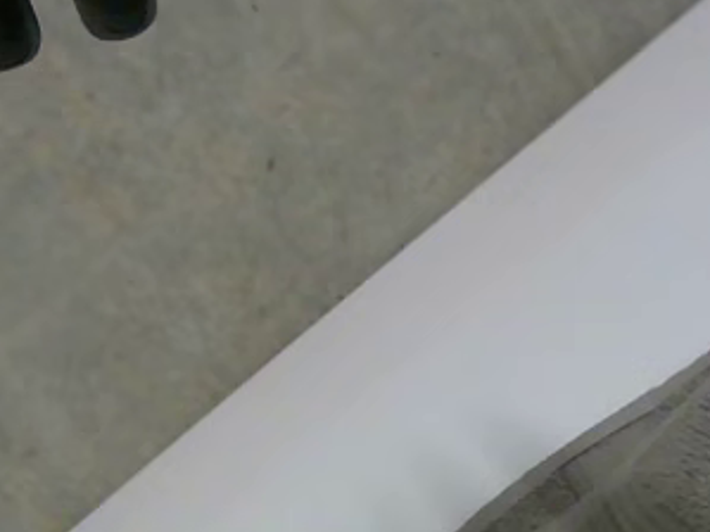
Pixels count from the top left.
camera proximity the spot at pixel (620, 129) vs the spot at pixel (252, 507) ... The spot at pixel (252, 507)
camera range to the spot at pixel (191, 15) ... 0.580 m
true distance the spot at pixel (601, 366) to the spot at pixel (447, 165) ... 0.309 m
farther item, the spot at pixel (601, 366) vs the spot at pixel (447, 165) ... The spot at pixel (447, 165)
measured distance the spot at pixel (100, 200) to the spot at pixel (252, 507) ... 0.234 m
